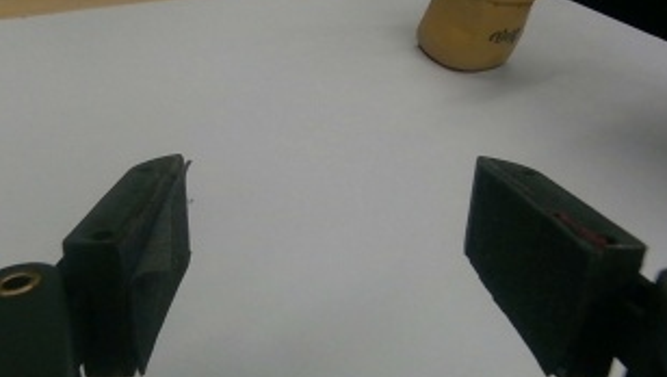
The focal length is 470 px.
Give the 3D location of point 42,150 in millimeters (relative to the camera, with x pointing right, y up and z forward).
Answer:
(-157, 20, 237)

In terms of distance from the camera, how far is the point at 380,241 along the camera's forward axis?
0.244 meters

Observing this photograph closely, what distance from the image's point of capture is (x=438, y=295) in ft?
0.742

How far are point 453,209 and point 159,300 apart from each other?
0.217 m

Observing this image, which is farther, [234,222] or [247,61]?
[247,61]

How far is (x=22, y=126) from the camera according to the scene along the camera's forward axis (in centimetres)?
24.7

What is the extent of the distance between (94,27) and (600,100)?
0.415 m

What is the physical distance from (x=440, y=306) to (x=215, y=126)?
0.164 metres

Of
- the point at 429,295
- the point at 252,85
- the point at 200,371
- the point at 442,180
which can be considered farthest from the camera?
the point at 252,85

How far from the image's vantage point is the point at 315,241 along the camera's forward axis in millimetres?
234

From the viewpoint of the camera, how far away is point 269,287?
0.209 m

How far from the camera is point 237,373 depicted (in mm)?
178

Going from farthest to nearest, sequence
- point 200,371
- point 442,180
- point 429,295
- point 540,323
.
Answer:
1. point 442,180
2. point 429,295
3. point 200,371
4. point 540,323

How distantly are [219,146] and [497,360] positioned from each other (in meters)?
0.177

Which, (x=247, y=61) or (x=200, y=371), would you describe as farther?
(x=247, y=61)

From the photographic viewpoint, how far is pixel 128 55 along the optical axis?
0.324 m

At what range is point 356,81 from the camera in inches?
14.14

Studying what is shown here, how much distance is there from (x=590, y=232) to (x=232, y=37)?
0.347m

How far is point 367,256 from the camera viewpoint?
23.4 centimetres

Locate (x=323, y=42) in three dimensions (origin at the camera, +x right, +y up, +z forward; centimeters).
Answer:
(-0.9, 12.5, 39.7)

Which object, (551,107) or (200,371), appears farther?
(551,107)

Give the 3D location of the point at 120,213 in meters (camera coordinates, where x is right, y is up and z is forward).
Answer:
(-0.033, -0.004, 0.071)
